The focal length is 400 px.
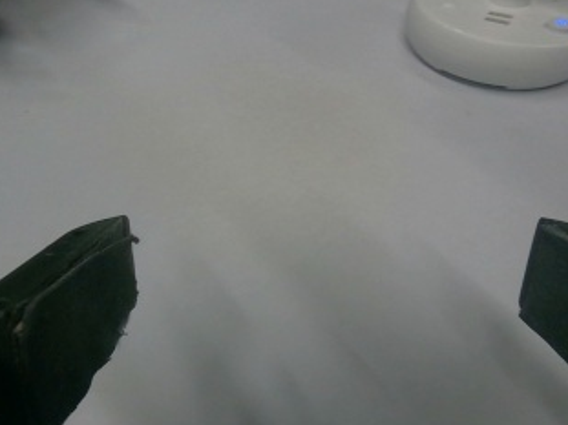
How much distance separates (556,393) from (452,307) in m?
0.040

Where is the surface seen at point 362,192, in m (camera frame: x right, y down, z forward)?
(0.037, -0.010, 0.187)

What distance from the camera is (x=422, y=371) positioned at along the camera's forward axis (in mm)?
135

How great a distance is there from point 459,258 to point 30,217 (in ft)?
0.627

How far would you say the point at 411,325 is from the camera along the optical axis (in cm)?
14.5

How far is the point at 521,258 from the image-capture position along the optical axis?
162mm

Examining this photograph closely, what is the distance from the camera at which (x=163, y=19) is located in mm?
304

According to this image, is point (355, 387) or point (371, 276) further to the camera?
point (371, 276)

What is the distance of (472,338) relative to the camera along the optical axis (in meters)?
0.142

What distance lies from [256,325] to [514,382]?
0.090 metres

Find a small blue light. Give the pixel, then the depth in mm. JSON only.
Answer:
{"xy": [561, 24], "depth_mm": 220}

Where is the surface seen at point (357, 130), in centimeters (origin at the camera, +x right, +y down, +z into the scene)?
(4.0, -4.5, 21.5)

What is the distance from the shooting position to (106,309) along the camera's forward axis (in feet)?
0.246

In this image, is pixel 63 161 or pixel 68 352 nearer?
pixel 68 352

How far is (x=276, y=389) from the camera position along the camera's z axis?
13.3 cm

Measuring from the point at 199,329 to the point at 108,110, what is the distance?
6.01 inches

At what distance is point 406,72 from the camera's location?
250 millimetres

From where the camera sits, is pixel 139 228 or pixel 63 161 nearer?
pixel 139 228
